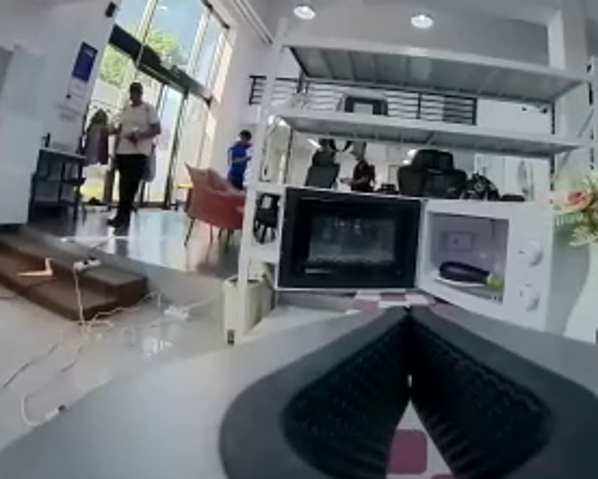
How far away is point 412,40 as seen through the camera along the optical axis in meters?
4.485

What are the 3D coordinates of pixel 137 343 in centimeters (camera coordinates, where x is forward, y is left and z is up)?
(206.5, 98.2, -64.4)

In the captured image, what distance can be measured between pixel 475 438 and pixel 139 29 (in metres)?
5.884

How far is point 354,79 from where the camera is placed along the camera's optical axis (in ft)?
6.861

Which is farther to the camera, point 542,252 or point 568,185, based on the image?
point 542,252

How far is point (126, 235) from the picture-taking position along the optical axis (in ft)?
11.970

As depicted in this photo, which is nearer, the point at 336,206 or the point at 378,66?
the point at 336,206

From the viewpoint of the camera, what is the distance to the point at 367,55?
1.642m

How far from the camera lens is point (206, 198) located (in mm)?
3558

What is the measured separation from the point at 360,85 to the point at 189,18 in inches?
188.02

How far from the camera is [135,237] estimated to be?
144.20 inches

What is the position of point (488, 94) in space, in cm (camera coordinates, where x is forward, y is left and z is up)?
(185.8, -129.3, 99.0)

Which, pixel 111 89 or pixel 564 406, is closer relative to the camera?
pixel 564 406

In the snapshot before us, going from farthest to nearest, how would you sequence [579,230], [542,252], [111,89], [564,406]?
[111,89] → [542,252] → [579,230] → [564,406]

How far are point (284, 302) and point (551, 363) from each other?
2.442m

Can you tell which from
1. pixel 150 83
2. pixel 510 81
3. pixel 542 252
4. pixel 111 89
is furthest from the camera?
pixel 150 83

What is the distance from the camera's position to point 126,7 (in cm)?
400.9

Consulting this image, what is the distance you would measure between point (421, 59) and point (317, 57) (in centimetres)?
63.8

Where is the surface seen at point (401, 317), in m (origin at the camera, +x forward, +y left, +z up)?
(0.108, -0.033, -0.027)

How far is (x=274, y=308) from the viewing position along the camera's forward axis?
2.403m

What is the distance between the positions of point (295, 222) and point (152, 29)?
5433mm

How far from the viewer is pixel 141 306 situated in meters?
2.577

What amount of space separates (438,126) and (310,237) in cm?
113.3
